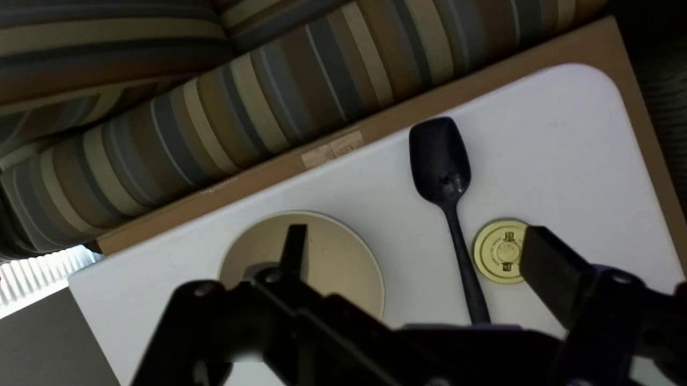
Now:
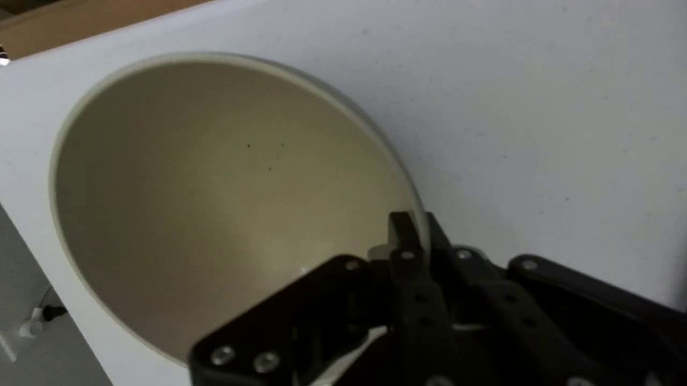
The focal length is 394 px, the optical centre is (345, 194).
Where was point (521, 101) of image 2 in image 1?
[364, 231]
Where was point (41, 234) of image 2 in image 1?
[123, 357]
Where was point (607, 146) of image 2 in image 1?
[407, 243]
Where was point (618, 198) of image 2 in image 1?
[423, 265]
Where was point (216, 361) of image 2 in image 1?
on the gripper
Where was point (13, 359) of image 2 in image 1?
out of view
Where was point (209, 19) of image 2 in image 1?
[218, 221]
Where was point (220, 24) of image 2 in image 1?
[223, 222]
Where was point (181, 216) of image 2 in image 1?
hidden
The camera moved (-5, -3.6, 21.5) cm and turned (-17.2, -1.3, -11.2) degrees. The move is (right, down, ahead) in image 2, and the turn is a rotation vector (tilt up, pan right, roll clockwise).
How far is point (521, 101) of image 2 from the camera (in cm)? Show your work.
Match in image 1: (364, 231)
Lens distortion: small
Without the rotation = (364, 231) rotated by (17.2, 1.3, 11.2) degrees = (377, 116)
Shift in x = 377 − 521 = -144 px
Pixels from centre = 377 − 345 = 32 px
Depth = (focal length × move right − pixels from centre × move ahead) ÷ shift = (394 × (-5) − 32 × 21.5) ÷ (-144) = (-1970 − 688) ÷ (-144) = -2658 ÷ (-144) = 18.5 cm
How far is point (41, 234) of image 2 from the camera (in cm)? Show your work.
Match in image 1: (123, 357)
Lens distortion: small
Without the rotation = (123, 357) rotated by (17.2, 1.3, 11.2) degrees = (132, 189)
Shift in x = 132 − 41 = 91 px
Pixels from centre = 132 − 345 = -213 px
Depth = (focal length × move right − pixels from centre × move ahead) ÷ shift = (394 × (-5) − (-213) × 21.5) ÷ 91 = (-1970 − (-4579.5)) ÷ 91 = 2609.5 ÷ 91 = 28.7 cm
